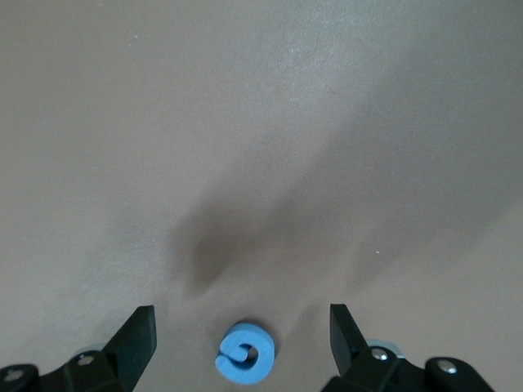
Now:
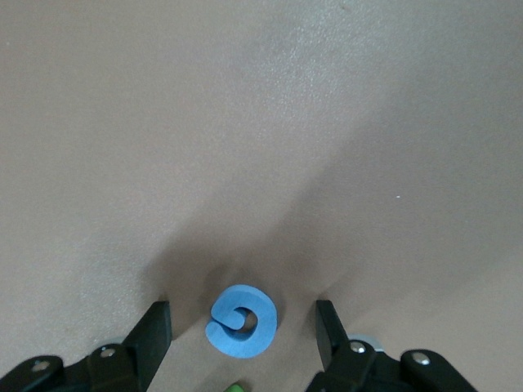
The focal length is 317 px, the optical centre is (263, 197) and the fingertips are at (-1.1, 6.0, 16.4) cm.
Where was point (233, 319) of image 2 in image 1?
[238, 353]
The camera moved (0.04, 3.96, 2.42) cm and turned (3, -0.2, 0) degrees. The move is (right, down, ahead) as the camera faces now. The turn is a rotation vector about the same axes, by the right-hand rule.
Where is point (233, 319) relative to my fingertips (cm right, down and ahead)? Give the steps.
Match in image 1: (238, 353)
Lens distortion: small
With the camera's turn undone = (238, 353) rotated by (-3, 0.2, 0) degrees = (238, 374)
Disparity in y = 374 - 319 = 55 px
Pixels from centre = 374 - 197 = 177 px
Depth = (focal length · move down - pixels from centre · move ahead) / disparity = (317 · 3.96 - 177 · 2.42) / 55 = (1255.32 - 428.34) / 55 = 826.98 / 55 = 15.0 cm
Right of the camera = (x - centre x) · depth / focal length = (233 - 263) · 15.0 / 317 = -1.4 cm
Down from the camera = (y - centre y) · depth / focal length = (319 - 197) · 15.0 / 317 = 5.8 cm
From the fingertips = (right, down, depth) - fingertips = (-1.4, 5.8, 15.0) - (-1.1, 6.0, 16.4) = (-0.3, -0.2, -1.4) cm
If I closed now, would that point be between the fingertips? yes
